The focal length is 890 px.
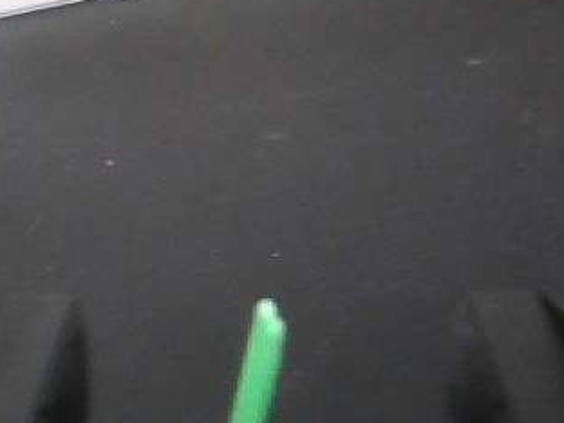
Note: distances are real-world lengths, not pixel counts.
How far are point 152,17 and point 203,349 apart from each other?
21.3 cm

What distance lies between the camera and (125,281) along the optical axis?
0.277 m

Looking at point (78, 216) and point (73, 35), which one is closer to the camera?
point (78, 216)

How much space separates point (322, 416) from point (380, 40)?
15.6 centimetres

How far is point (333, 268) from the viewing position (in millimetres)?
247

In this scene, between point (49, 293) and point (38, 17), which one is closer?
point (49, 293)

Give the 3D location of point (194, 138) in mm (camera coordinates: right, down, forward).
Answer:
(-32, -26, 321)

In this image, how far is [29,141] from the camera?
1.204 feet

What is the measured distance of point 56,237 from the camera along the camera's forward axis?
0.309 m

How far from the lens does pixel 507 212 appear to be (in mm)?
238

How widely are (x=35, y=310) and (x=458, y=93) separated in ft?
0.669

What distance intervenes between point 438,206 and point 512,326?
0.499ft

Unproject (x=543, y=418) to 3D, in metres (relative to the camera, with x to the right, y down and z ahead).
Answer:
(0.024, 0.019, 0.086)

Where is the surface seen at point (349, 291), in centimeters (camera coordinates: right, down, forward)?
(1.8, 2.1, 23.9)

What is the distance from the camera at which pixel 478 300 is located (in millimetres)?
102

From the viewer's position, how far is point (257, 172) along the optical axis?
29.2 centimetres

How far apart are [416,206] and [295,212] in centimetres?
3.8

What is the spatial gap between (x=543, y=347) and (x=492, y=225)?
144mm

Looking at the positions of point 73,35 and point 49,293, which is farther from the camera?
point 73,35

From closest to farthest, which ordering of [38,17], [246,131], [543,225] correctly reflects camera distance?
[543,225] → [246,131] → [38,17]

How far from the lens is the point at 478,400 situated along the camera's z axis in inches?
3.84

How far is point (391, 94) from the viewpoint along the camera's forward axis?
0.294 meters

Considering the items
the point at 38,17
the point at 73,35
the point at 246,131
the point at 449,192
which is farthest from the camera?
the point at 38,17
